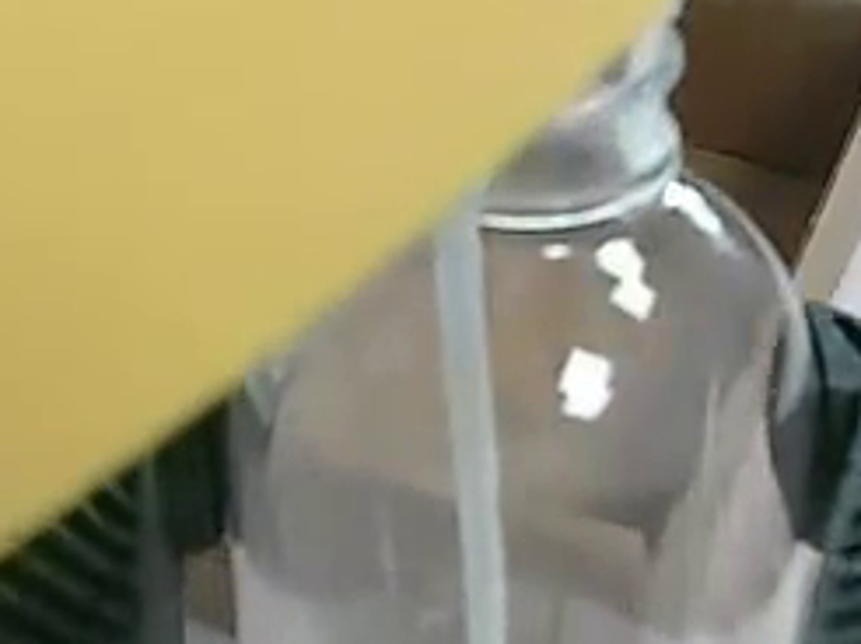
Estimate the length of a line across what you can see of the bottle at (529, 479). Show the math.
Real size ≈ 4.0 cm
Edge pixels: (236, 479), (778, 479)
Size in pixels = 778 - 236 = 542 px
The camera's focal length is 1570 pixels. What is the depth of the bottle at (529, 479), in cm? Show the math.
Distance from the camera = focal length × real size / size in pixels = 1570 × 4.0 / 542 = 11.6 cm
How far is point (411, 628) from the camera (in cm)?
11.6
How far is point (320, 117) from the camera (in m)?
0.061
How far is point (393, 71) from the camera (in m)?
0.064
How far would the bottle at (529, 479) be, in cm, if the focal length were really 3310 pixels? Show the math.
Distance from the camera = focal length × real size / size in pixels = 3310 × 4.0 / 542 = 24.4 cm
